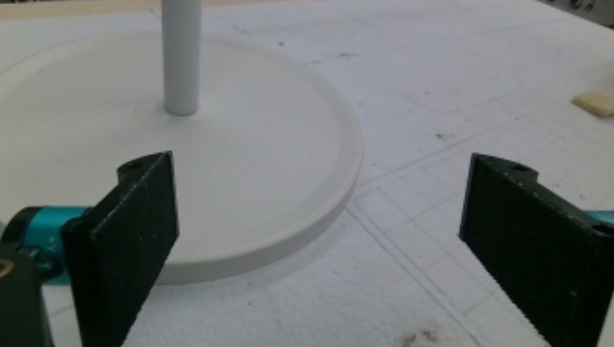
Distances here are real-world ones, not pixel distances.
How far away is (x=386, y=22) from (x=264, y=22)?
0.472ft

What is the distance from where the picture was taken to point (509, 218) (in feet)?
0.288

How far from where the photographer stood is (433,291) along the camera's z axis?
0.174m

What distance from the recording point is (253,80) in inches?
10.09

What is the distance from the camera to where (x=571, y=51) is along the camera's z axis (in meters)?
0.470

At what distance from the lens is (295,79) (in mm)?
268

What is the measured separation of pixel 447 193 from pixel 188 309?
15.2cm

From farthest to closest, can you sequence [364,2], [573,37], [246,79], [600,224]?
[573,37], [364,2], [246,79], [600,224]

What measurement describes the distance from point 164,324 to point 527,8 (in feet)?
2.193

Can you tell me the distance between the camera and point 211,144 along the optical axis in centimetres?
20.0

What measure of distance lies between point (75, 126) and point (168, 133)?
4.5 centimetres

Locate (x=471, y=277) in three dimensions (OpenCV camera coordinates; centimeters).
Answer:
(7.4, 4.7, 18.5)

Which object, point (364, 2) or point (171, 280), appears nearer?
point (171, 280)

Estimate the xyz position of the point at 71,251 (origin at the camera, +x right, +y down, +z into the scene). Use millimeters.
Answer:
(-39, 13, 63)

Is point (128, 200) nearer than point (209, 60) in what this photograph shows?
Yes

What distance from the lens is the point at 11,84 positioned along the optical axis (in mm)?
204

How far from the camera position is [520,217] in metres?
0.084
